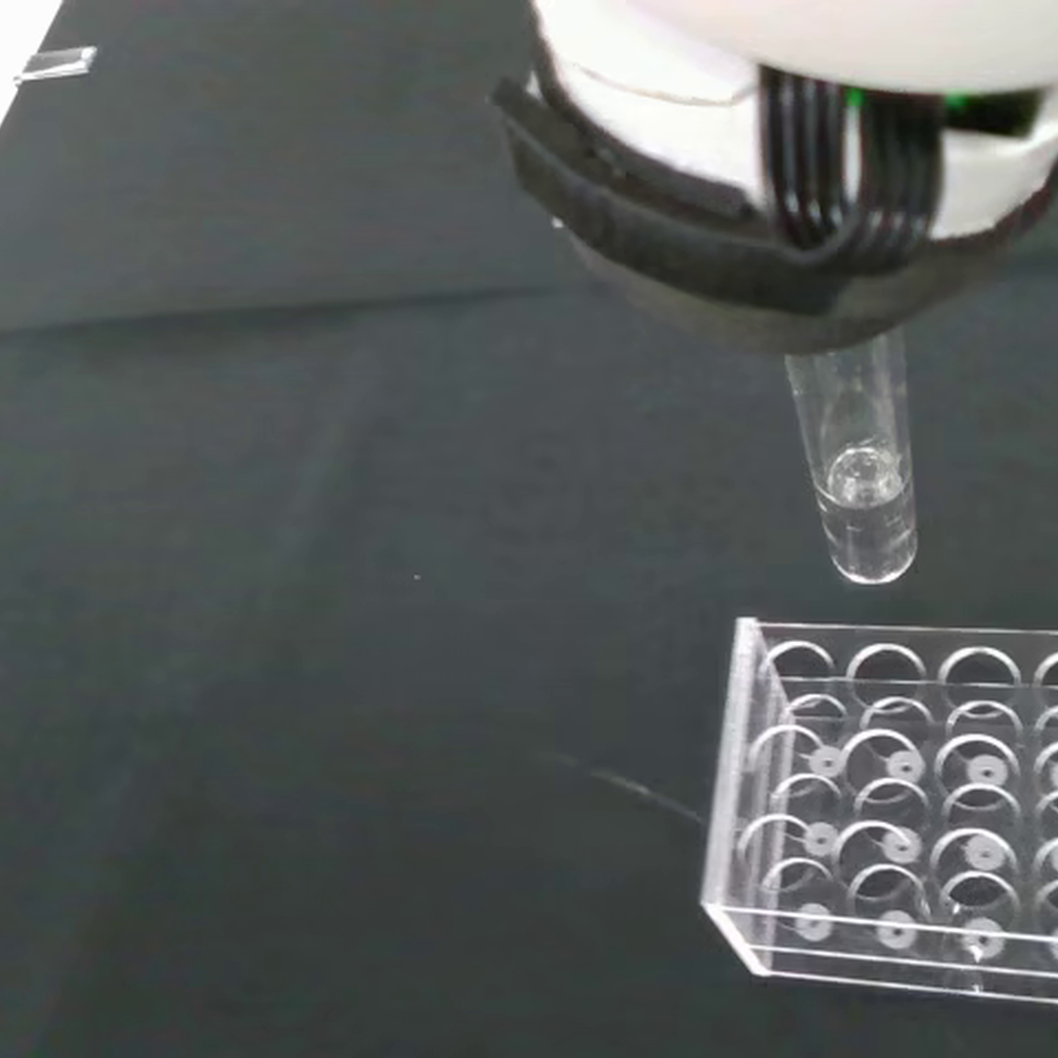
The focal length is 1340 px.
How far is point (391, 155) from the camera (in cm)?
63.1
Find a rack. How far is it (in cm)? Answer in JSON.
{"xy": [1026, 805], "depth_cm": 40.4}
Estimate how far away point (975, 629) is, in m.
0.433
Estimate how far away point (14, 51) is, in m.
0.751
